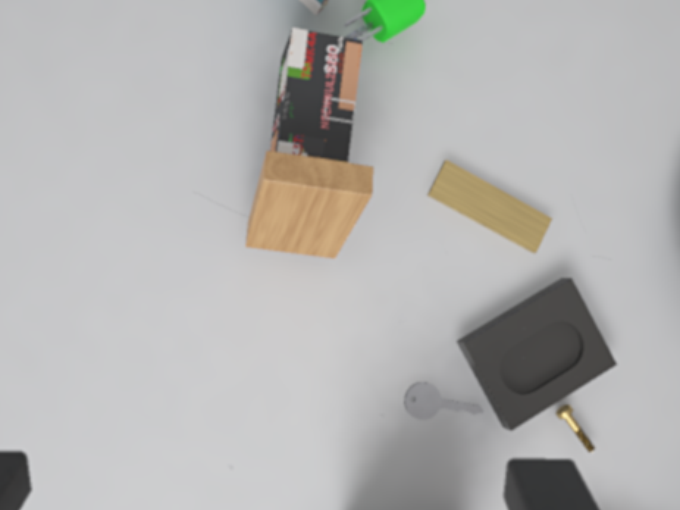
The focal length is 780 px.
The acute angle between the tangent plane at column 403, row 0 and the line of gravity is 88 deg.
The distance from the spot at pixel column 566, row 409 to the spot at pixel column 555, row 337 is 5 cm.
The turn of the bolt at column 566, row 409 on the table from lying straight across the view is 53 deg.
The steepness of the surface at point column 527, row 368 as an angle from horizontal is 0 deg.
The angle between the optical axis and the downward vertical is 11 deg.
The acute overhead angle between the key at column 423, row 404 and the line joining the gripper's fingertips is 19 deg.
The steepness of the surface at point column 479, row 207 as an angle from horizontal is 0 deg.
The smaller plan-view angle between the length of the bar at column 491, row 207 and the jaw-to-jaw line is 26 deg.
